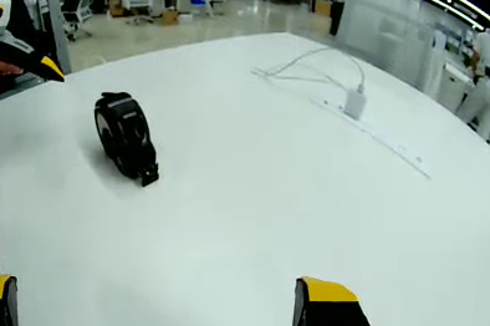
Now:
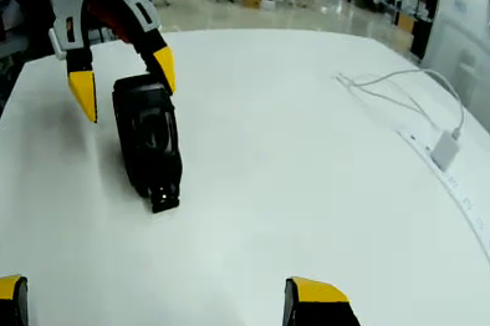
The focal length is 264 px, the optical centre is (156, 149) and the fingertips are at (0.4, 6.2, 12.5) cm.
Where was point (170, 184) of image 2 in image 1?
[150, 164]
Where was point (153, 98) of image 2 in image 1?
[130, 106]
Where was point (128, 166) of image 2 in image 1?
[117, 158]
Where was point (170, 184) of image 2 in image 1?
[150, 164]
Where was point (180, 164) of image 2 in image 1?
[154, 150]
